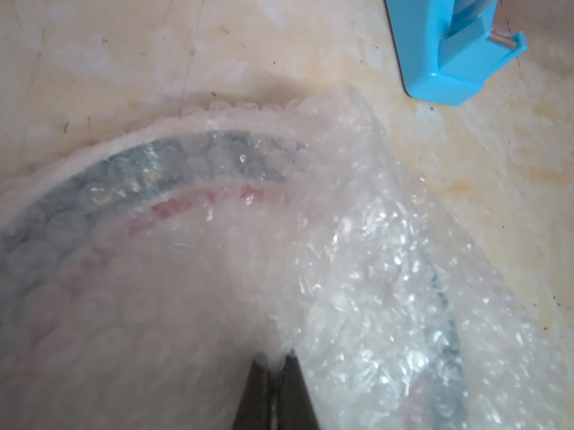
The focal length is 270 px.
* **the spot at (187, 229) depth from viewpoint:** 4 in
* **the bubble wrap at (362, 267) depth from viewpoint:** 4 in
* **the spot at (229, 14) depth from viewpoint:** 5 in
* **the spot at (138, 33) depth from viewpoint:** 4 in
